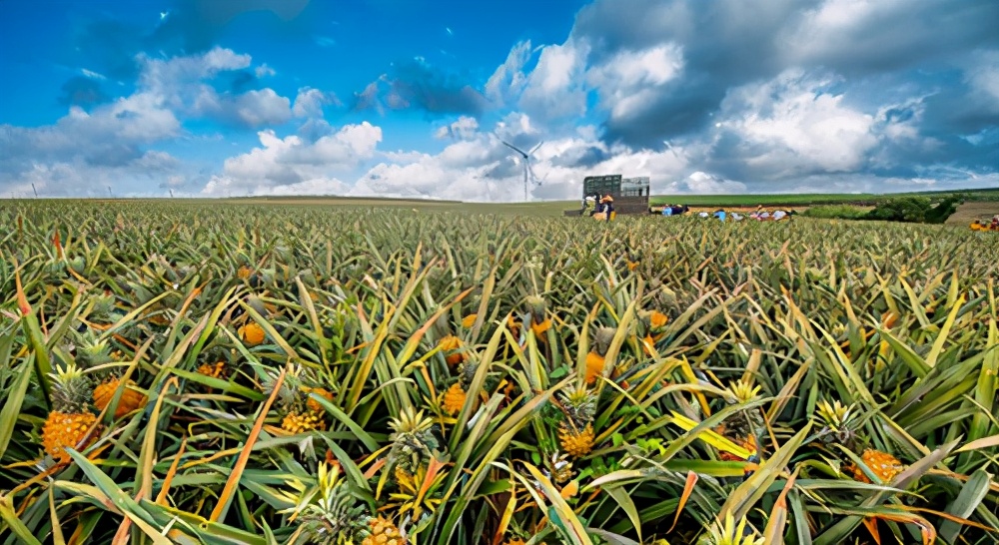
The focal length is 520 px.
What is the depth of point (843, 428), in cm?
131.2
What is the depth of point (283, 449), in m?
1.305
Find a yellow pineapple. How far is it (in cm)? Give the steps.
Location: (69, 414)
Opposite edges: (63, 462), (74, 364)
Apparent size = √((74 − 63)² + (462 − 364)²) = 99 px
Actual size ≈ 25.0 cm
Distance = focal length × actual size ÷ apparent size = 520 × 25.0 ÷ 99 = 131.3 cm
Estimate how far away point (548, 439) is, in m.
1.310
